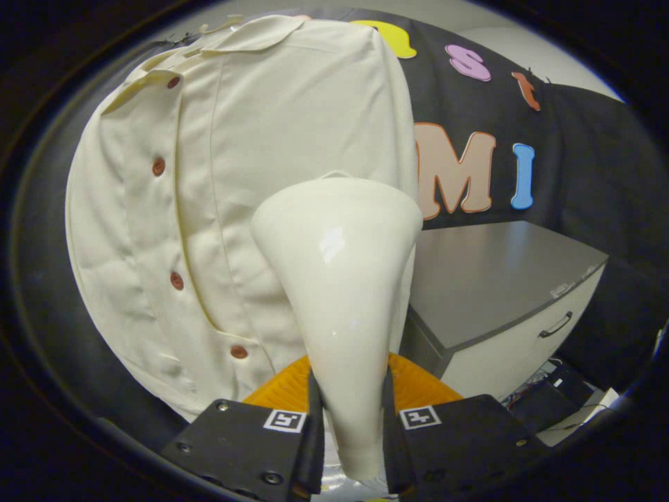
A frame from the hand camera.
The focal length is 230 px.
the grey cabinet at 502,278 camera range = 24.5 centimetres.
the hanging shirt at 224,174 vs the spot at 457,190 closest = The hanging shirt at 224,174.
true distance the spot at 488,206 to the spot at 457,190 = 15.6 centimetres.
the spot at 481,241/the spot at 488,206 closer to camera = The spot at 481,241.
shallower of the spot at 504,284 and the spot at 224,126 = The spot at 224,126.
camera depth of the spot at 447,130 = 48.5 centimetres.
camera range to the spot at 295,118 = 12.8 centimetres.
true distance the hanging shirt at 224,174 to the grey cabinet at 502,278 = 33.6 centimetres.
